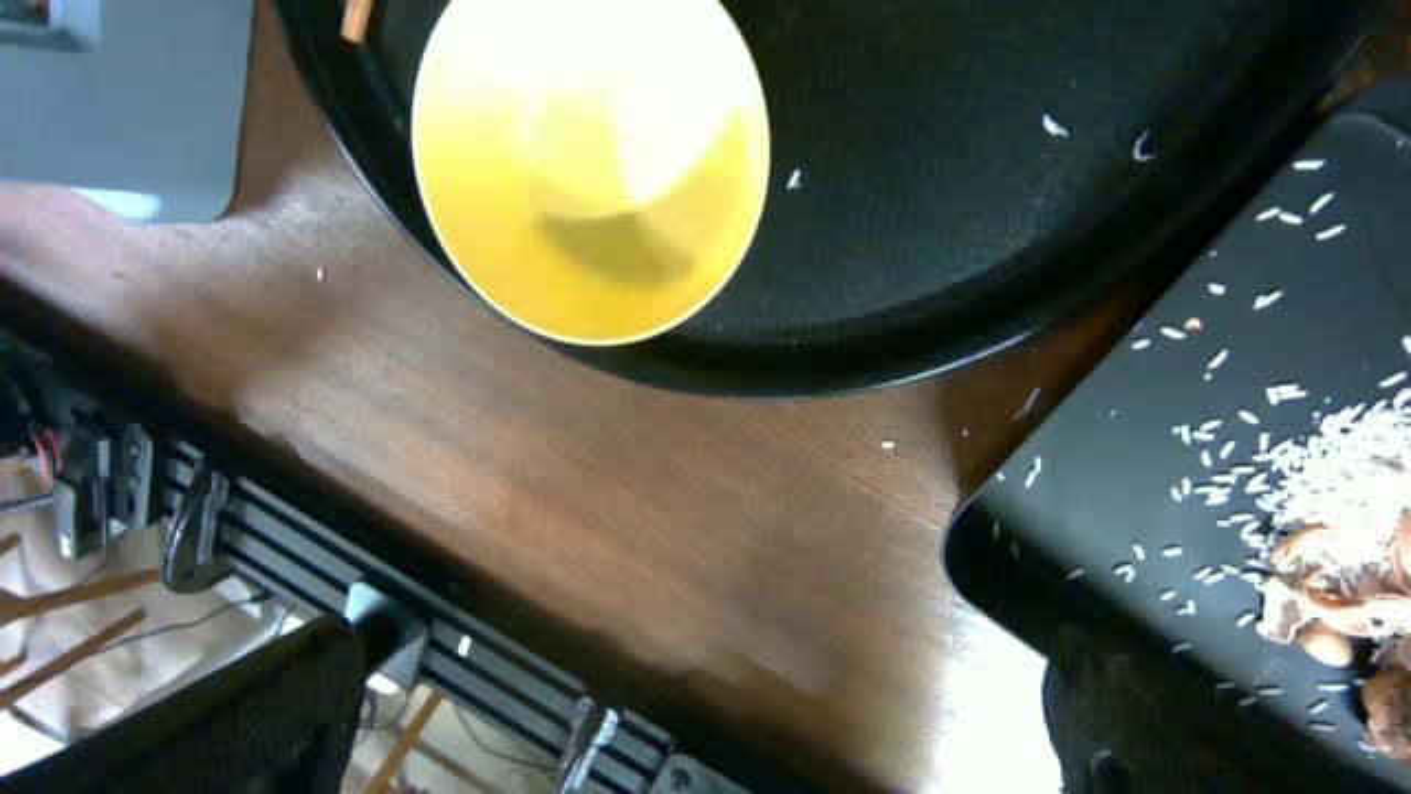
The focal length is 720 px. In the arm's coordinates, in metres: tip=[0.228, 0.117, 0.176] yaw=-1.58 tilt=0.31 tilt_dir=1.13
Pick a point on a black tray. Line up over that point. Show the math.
Black tray: pixel (1103, 550)
Where the gripper would land: (839, 353)
Error right in the image: about 0.099 m
Error up in the image: about -0.068 m
Image right, in the arm's axes = (cos(yaw), sin(yaw)) = (cos(-1.58), sin(-1.58)) = (-0.009, -1.000)
Image up, in the arm's axes = (-sin(yaw), cos(yaw)) = (1.000, -0.009)
Move = error right * image right + error up * image up = 0.099 * (-0.009, -1.000) + (-0.068) * (1.000, -0.009) = (-0.069, -0.098) m
Goal = tip + move = (0.228, 0.117) + (-0.069, -0.098) = (0.159, 0.019) m
Length of the move = sqrt((-0.069)^2 + (-0.098)^2) = 0.120 m
Lined up already (within 0.02 m)? 0.120 >= 0.02, so no
